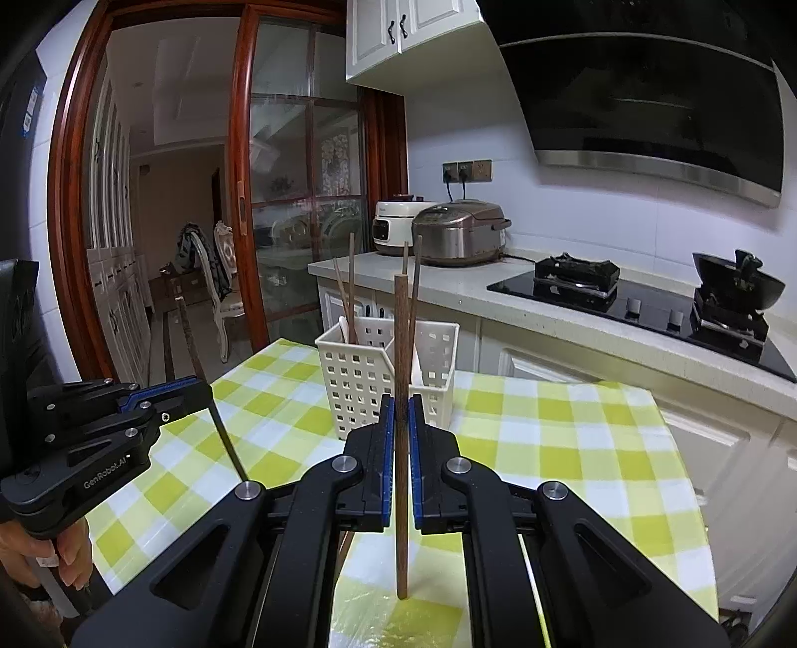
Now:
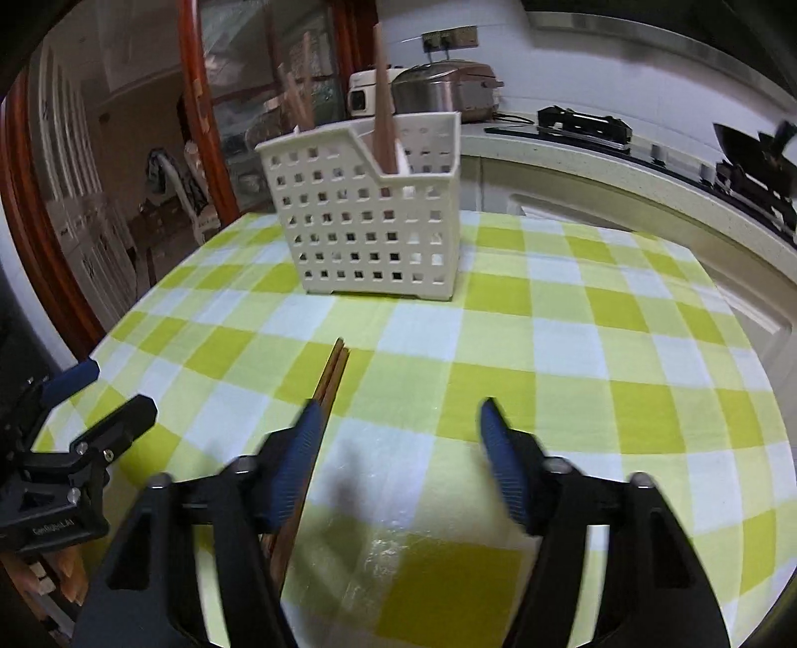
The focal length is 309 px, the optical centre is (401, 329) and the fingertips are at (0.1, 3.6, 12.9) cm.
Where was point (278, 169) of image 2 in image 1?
[330, 361]
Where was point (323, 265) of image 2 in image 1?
[354, 425]
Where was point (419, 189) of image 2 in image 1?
[425, 394]
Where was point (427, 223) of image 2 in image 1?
[428, 414]
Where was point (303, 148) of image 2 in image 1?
[350, 354]
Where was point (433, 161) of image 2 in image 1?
[437, 358]
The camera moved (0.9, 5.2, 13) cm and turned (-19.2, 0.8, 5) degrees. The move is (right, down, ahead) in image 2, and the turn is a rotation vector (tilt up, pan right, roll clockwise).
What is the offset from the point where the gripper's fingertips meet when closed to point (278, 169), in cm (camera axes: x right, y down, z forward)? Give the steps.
Same point in image 1: (330, 361)
Lens distortion: too large to triangulate
Estimated depth ~ 20.1 cm
Right of the camera ~ -9.4 cm
Down from the camera ~ -12.3 cm
Offset = (right, down, depth) - fingertips = (-9.4, -12.3, 20.1) - (0.1, 3.6, 12.9) = (-9.5, -15.9, 7.2) cm
Between the fingers? no
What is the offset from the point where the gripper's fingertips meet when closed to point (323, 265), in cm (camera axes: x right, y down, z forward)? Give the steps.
Same point in image 1: (354, 425)
Lens distortion: too large to triangulate
Estimated depth ~ 25.9 cm
Right of the camera ~ -6.8 cm
Down from the camera ~ -5.6 cm
Offset = (right, down, depth) - fingertips = (-6.8, -5.6, 25.9) - (0.1, 3.6, 12.9) = (-6.9, -9.2, 13.0) cm
Between the fingers? no
